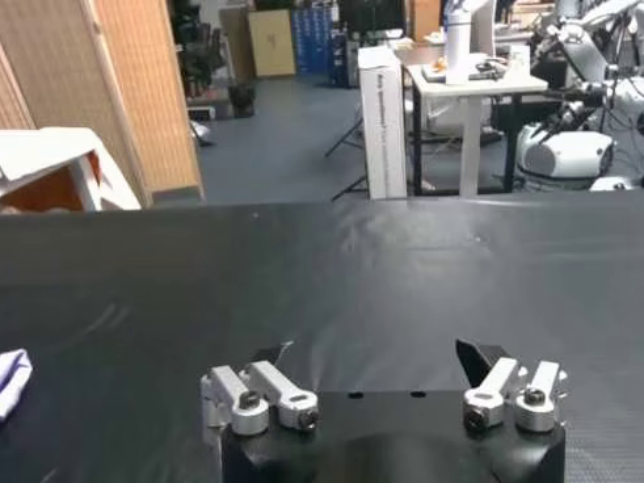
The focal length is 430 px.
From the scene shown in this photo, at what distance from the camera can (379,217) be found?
540mm

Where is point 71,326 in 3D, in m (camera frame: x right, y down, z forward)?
(-0.230, 0.078, 0.415)

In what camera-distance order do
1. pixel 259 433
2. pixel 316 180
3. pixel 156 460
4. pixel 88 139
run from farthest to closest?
pixel 316 180, pixel 88 139, pixel 156 460, pixel 259 433

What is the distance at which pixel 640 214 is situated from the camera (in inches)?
18.52

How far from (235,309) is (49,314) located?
7.30 inches

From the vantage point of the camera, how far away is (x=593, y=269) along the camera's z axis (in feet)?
1.284

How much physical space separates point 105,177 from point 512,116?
188.7 centimetres

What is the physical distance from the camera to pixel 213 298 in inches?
16.76

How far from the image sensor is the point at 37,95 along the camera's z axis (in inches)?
88.06

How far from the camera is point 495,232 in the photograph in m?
0.473

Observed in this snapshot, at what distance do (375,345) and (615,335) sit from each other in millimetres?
187

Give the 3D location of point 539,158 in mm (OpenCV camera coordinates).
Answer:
(1328, -507, 2535)

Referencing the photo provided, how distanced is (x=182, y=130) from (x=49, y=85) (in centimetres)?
70.3

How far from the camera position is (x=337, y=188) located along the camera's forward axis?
2889 mm

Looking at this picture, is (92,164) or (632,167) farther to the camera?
(632,167)

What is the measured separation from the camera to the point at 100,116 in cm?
224.7

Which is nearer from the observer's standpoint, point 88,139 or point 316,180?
point 88,139

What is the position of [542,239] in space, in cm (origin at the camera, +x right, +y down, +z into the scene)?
(23.9, -0.2, 45.0)

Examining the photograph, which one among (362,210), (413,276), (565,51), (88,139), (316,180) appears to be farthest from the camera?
(316,180)

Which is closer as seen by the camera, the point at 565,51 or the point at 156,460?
the point at 156,460

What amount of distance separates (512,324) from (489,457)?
0.245 meters

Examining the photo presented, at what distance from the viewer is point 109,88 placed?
2174 millimetres

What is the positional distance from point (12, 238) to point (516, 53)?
1.291 m
